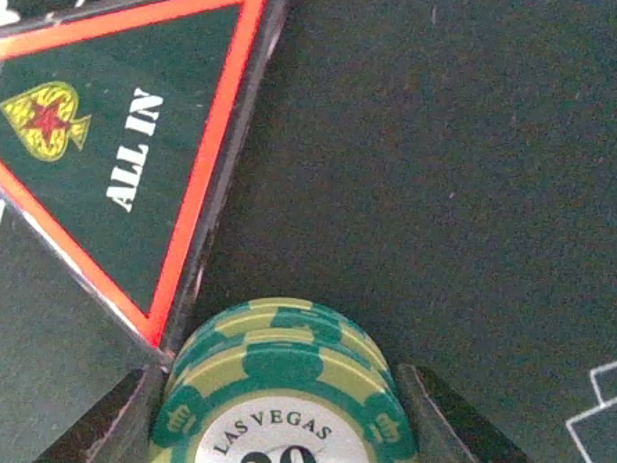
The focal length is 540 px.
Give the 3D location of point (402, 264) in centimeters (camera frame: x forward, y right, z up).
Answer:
(9.7, 1.6, -0.6)

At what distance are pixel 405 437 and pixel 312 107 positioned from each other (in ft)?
0.17

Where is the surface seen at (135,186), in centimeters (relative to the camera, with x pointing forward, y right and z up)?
(8.3, -2.7, 0.7)

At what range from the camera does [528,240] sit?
97 millimetres

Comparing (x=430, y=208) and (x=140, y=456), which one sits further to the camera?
(x=430, y=208)

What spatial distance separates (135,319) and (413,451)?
0.05 metres

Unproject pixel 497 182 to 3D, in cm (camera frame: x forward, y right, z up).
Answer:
(9.5, 3.2, 0.8)

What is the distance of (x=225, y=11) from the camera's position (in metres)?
0.08

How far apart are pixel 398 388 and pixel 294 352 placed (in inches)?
0.72

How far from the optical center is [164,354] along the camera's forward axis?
9.2 cm

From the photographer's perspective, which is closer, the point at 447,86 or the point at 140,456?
the point at 140,456

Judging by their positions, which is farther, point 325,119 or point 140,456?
point 325,119

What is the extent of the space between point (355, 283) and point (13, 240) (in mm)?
62

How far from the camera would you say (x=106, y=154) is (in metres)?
0.08

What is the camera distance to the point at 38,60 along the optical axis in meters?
0.08

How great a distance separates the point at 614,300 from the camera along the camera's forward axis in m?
0.10

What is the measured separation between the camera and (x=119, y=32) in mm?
80

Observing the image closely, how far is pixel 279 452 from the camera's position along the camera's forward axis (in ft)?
0.26

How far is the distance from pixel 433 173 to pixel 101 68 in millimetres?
57

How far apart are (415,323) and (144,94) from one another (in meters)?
0.06

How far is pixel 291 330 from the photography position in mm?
84
